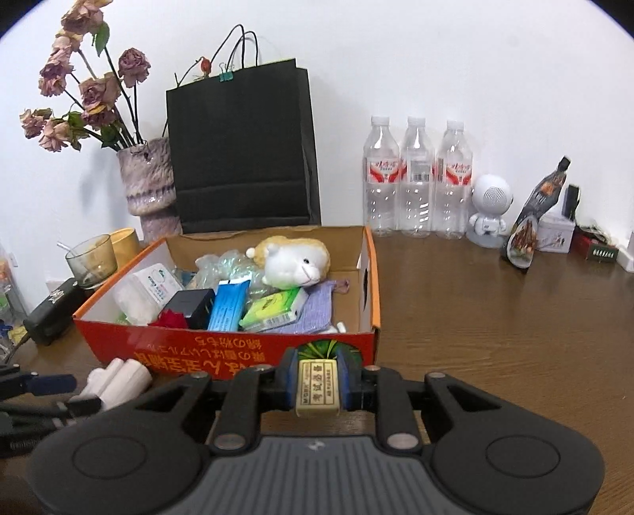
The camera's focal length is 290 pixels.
the red cardboard box seen at [238, 359] depth estimate ... 23.5 centimetres.
measured depth of the surface at [326, 191] ... 56.3 centimetres.
3D distance between the surface at [414, 288] and the cream eraser seen at [318, 387] ... 31.2 centimetres.
the surface at [96, 184] depth ... 62.5 centimetres.
the cream eraser seen at [318, 387] observed depth ... 10.3 centimetres.
